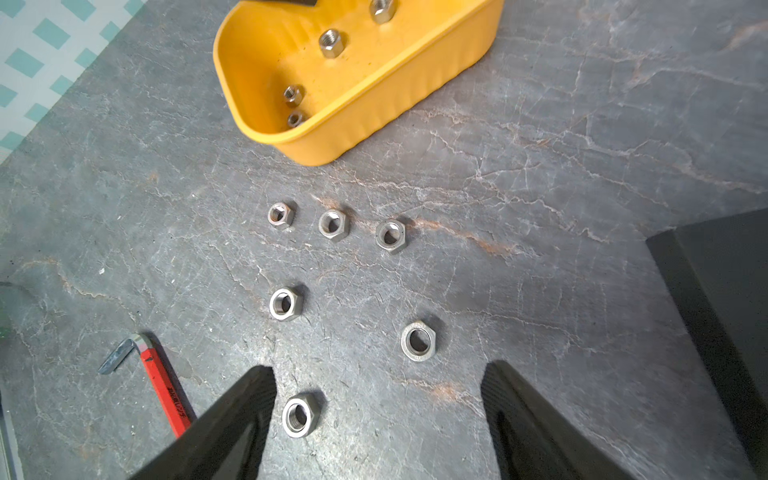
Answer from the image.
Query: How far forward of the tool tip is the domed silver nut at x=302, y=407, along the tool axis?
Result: 6.4 centimetres.
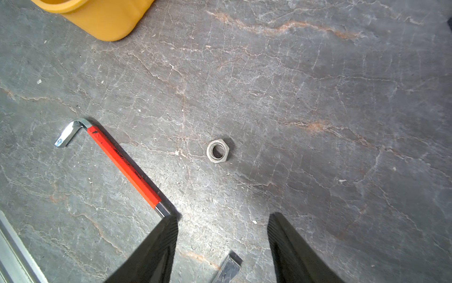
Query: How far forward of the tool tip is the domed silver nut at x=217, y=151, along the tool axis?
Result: 9.1 centimetres.
